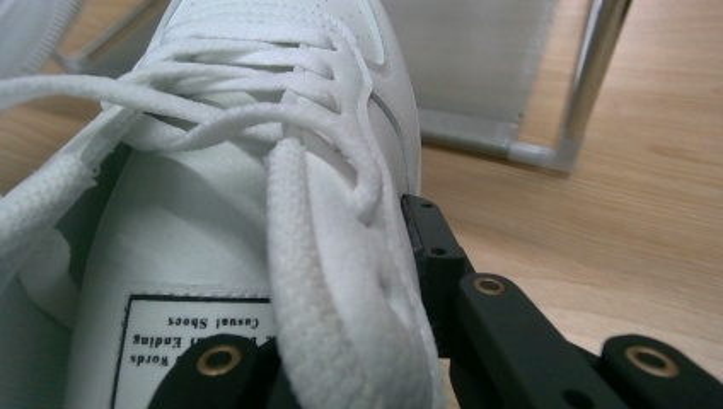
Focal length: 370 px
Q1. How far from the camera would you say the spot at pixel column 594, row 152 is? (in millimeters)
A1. 216 mm.

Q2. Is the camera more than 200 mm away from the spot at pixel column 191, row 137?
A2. No.

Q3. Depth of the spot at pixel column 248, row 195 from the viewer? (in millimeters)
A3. It's roughly 94 mm from the lens.

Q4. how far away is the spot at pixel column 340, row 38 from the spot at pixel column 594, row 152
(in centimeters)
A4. Just about 17.4 cm.

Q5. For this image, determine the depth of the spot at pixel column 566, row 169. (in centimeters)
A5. The camera is 21.0 cm from the spot at pixel column 566, row 169.

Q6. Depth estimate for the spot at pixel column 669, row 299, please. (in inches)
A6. The depth is 6.6 in.

